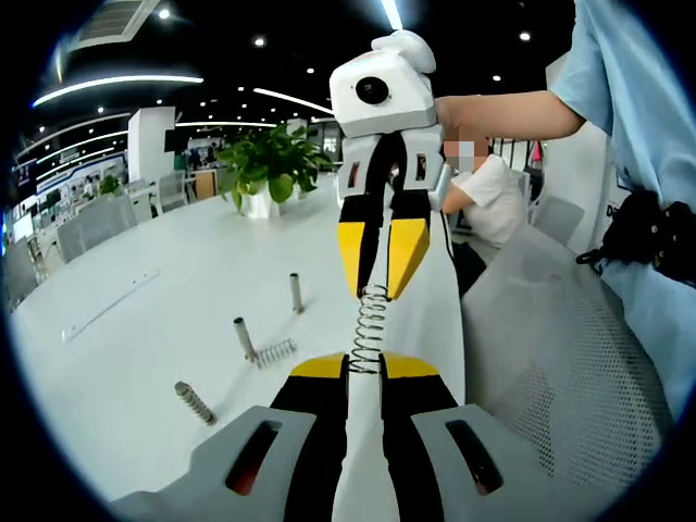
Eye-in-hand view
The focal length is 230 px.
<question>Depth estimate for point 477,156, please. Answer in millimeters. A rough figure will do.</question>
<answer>800 mm.</answer>
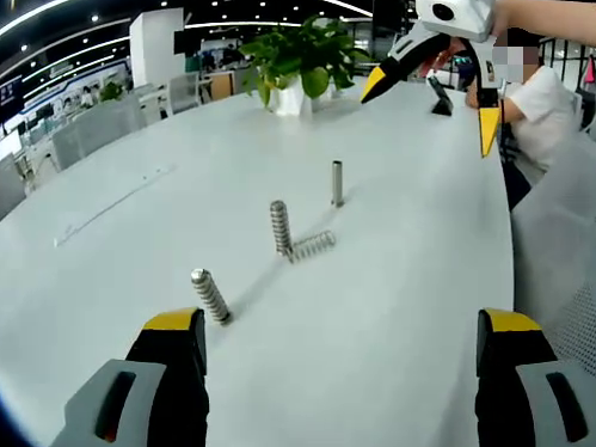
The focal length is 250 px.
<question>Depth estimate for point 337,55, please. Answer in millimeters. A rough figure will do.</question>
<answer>568 mm.</answer>
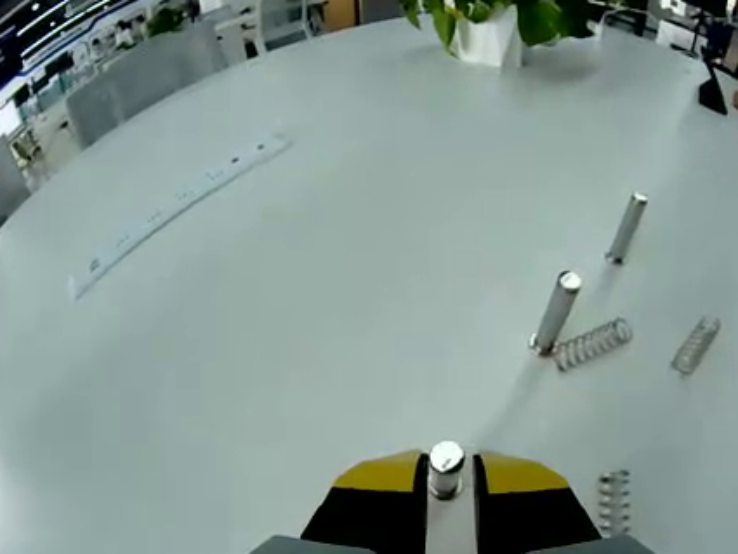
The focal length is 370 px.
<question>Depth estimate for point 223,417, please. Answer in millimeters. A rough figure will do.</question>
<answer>189 mm.</answer>
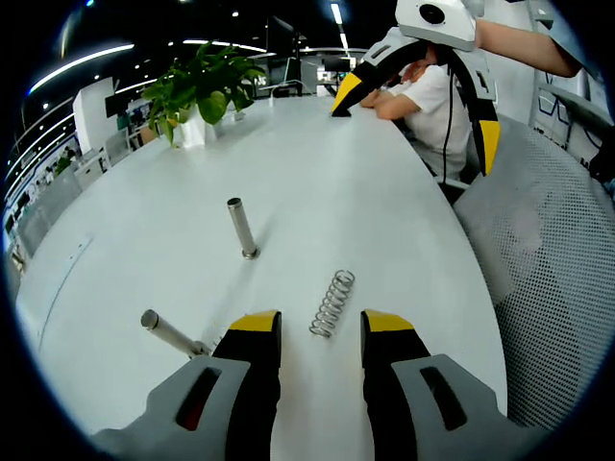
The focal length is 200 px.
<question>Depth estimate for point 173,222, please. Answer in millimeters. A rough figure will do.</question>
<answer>219 mm.</answer>
